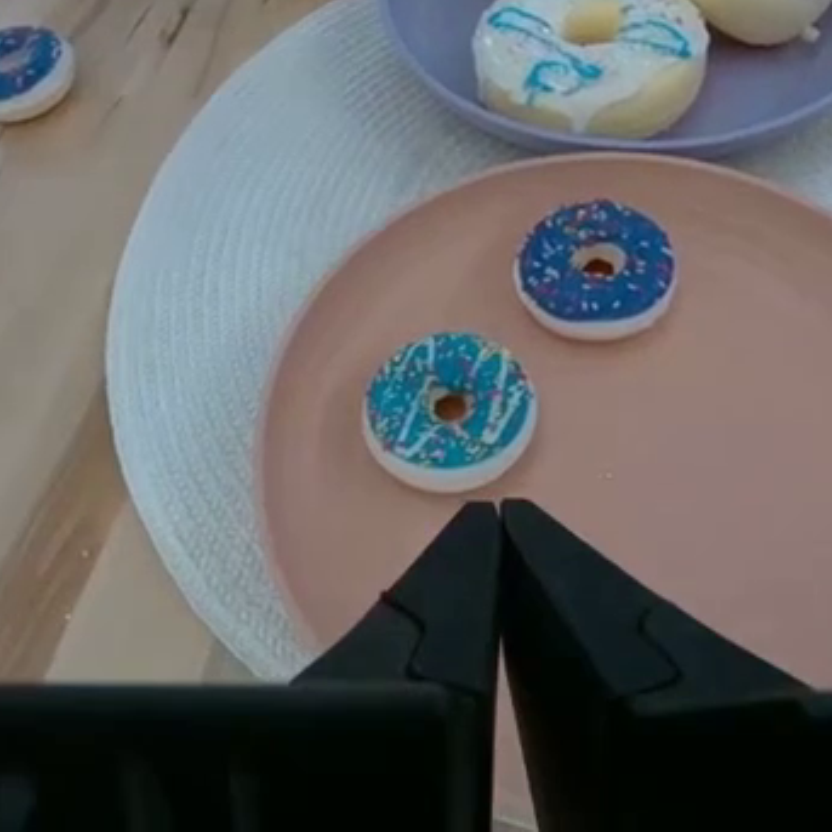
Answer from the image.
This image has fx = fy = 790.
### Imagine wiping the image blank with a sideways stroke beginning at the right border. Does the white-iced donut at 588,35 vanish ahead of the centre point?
yes

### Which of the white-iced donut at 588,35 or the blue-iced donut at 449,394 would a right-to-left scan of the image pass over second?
the blue-iced donut

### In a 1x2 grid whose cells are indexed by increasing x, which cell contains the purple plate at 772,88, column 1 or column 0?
column 1

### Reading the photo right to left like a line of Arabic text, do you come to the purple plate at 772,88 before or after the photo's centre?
before

